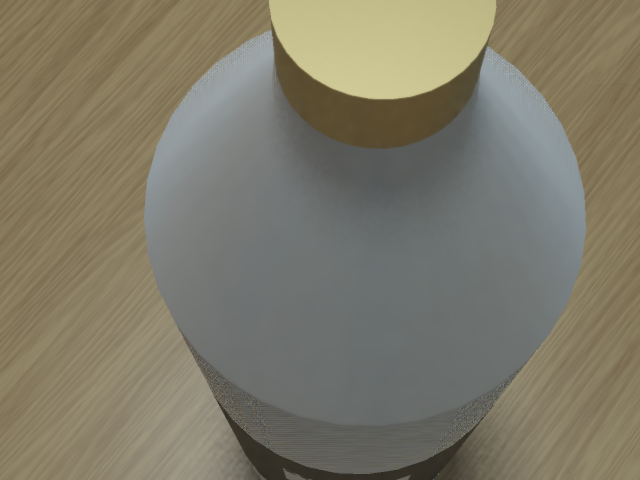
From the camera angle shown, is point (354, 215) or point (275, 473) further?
point (275, 473)

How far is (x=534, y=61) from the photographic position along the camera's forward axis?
19.23 inches

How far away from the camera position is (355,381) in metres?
0.20

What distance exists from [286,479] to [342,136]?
0.20 meters

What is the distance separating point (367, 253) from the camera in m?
0.17

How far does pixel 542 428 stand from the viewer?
437 mm

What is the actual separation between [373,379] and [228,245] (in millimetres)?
36

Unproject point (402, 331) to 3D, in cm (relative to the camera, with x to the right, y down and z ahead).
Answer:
(1.4, 1.6, 18.8)

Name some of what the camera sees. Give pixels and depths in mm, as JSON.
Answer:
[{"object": "bottle", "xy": [363, 233], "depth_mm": 172}]

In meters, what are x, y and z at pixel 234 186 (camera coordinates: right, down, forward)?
(-0.014, -0.009, 0.182)

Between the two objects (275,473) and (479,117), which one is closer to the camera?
(479,117)

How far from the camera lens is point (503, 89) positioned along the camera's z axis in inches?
7.19

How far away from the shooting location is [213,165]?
0.19m

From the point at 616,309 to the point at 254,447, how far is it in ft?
0.68

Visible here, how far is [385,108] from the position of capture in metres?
0.14

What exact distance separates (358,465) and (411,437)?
39 millimetres

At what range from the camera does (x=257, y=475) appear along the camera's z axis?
43.2 cm

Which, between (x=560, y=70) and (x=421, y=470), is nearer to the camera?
(x=421, y=470)
